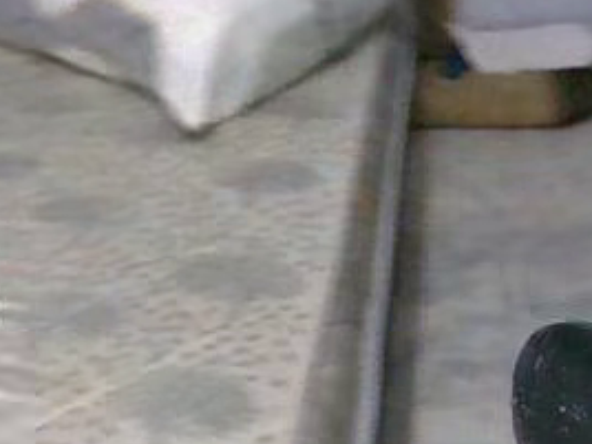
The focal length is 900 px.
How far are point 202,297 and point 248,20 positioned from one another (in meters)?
0.336

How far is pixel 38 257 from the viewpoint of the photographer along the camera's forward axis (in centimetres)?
74.1

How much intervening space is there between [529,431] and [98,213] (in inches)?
28.45

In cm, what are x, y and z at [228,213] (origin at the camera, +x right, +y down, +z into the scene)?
(-6.0, -0.7, 79.3)

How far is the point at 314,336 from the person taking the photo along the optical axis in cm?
65.6

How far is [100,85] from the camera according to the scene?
1.021 metres

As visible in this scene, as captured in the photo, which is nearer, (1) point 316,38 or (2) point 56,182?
(2) point 56,182

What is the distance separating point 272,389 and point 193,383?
0.055 meters

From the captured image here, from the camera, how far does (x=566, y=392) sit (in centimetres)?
9.6

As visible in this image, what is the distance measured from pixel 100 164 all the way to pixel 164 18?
0.555ft

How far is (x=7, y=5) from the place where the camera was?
3.538 feet

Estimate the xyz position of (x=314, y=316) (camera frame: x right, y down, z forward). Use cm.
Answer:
(1.3, 7.1, 67.5)

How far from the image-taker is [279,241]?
0.756 m

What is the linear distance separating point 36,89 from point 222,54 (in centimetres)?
25.4

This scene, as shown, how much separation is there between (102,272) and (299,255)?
161mm

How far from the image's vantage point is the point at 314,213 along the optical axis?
2.587 ft

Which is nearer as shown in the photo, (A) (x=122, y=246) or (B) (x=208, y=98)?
(A) (x=122, y=246)

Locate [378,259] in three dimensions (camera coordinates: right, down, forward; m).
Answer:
(0.072, 0.035, 0.824)

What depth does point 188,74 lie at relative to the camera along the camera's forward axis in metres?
0.900

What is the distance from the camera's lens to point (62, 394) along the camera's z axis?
604mm
